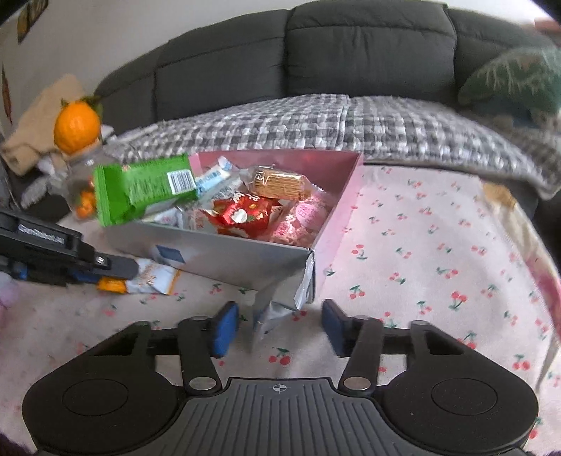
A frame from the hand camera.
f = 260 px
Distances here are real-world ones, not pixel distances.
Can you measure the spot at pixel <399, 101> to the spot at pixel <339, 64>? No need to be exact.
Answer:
9 inches
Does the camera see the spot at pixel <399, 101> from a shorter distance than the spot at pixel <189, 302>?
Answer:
No
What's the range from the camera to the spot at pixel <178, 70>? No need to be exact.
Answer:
36 inches
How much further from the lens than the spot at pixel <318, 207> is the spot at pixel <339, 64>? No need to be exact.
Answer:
19 inches
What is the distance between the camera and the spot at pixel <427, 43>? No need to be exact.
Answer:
23 inches
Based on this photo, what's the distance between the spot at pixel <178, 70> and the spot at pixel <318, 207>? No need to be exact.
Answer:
41 inches
